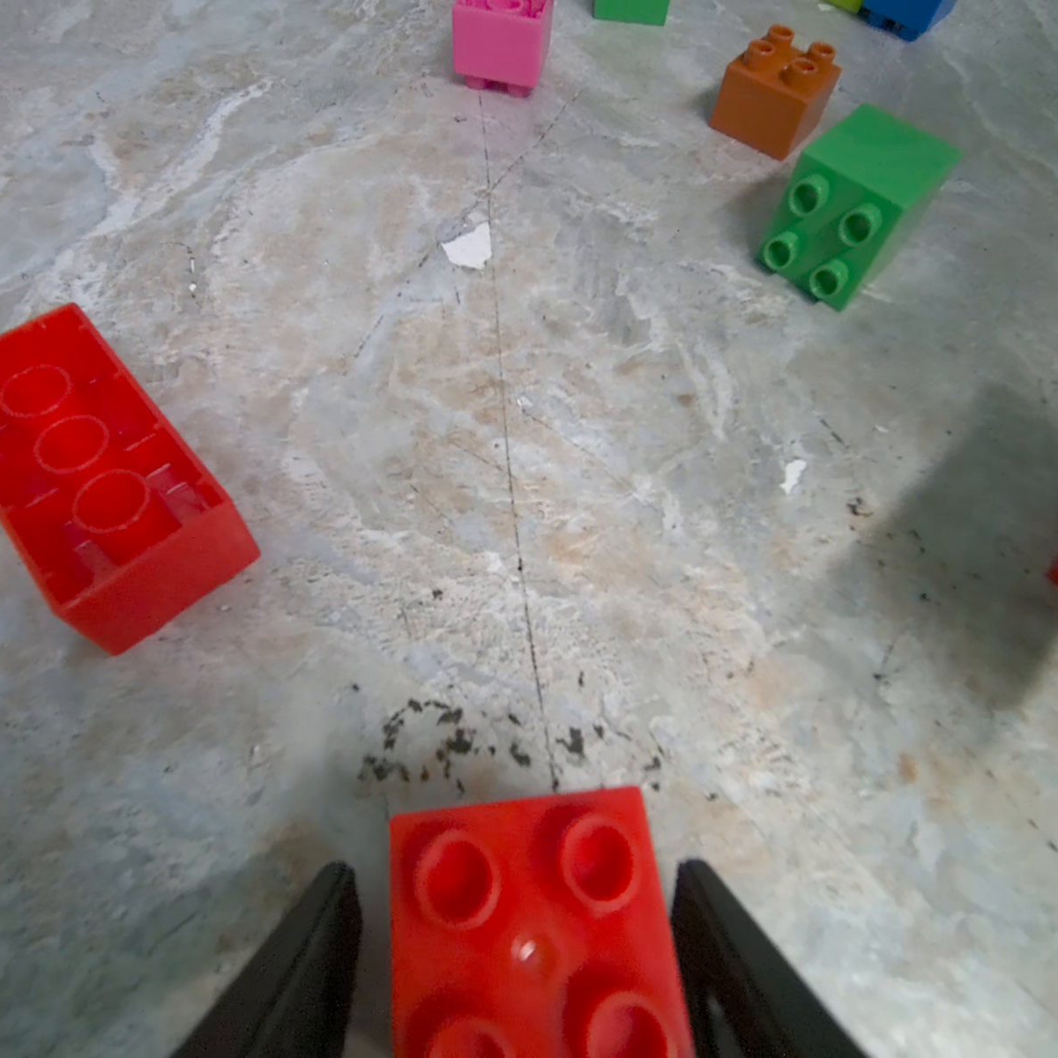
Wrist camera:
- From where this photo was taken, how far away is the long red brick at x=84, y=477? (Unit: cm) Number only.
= 11.3
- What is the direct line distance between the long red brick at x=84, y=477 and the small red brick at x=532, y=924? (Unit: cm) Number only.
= 10.9
